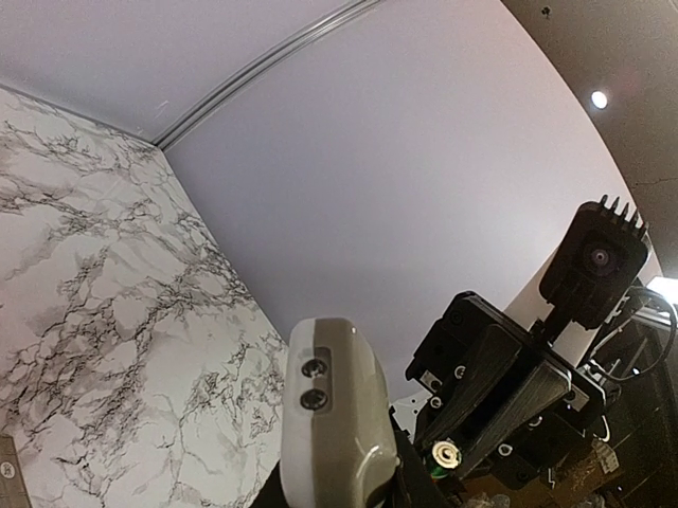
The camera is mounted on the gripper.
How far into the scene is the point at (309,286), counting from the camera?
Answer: 78.7cm.
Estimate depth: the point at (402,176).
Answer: 76.1cm.
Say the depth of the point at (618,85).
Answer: 157.1cm.
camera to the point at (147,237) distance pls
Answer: 49.7cm.
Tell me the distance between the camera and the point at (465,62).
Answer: 73.4cm.
